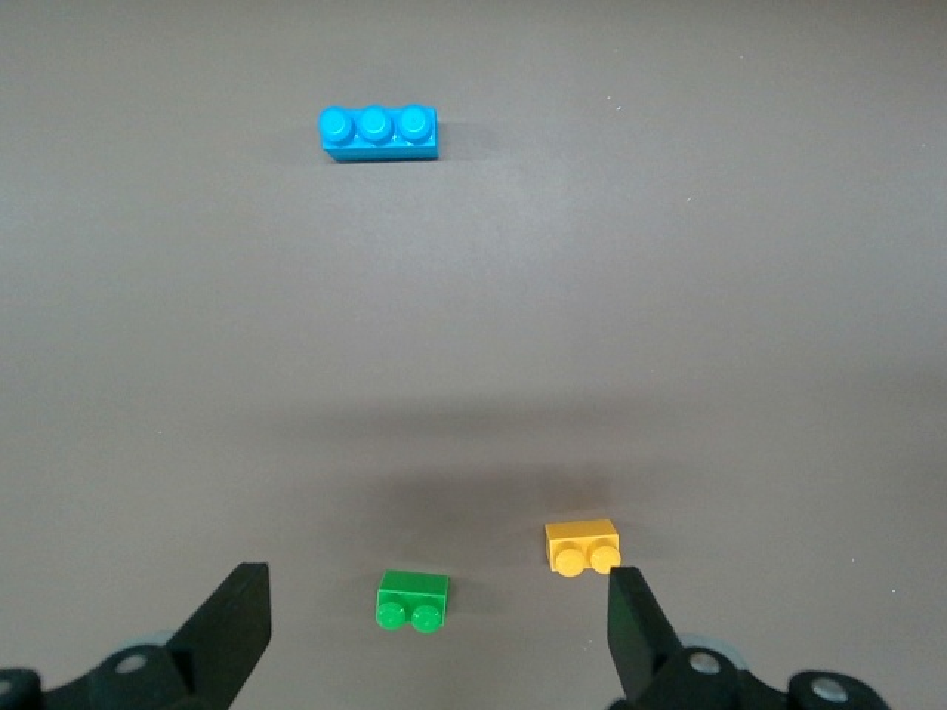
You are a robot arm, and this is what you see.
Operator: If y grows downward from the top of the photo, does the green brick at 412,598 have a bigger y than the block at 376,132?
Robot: yes
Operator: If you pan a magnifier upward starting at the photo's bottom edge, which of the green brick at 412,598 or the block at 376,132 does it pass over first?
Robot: the green brick
